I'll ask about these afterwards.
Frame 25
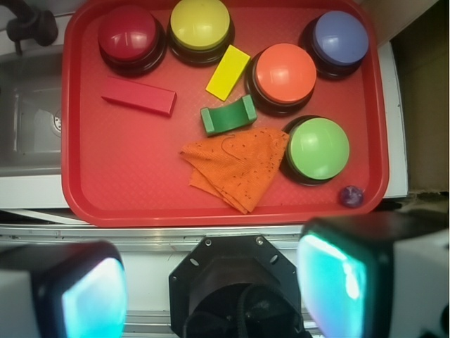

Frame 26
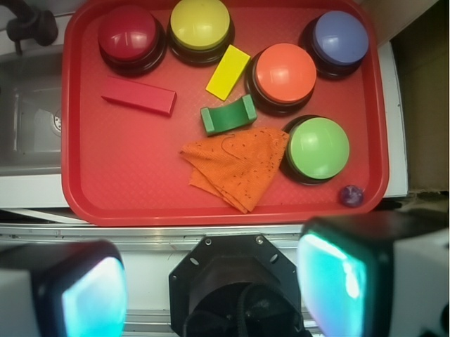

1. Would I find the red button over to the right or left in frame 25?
left
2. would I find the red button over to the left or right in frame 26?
left
